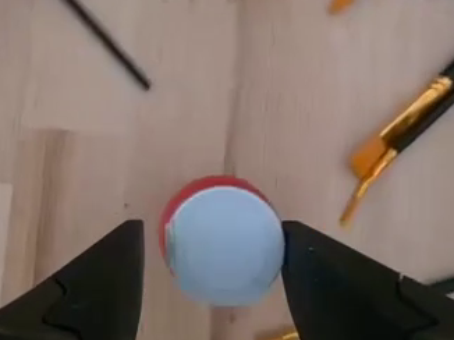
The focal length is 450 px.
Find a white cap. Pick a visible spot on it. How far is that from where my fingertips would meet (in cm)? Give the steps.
Where the fingertips would meet: at (215, 244), depth ≈ 11.0 cm
White cap: at (222, 245), depth ≈ 10.1 cm
Ahead = object depth - fingertip depth = 10.1 - 11.0 = -0.9 cm
Right of the fingertips ≈ 0.1 cm
Down from the fingertips ≈ -0.1 cm
Total distance = √(ahead² + right² + down²) = √((-0.9)² + 0.1² + (-0.1)²) = 0.9 cm
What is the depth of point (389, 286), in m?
0.070
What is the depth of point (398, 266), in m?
0.199
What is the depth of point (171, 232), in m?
0.102
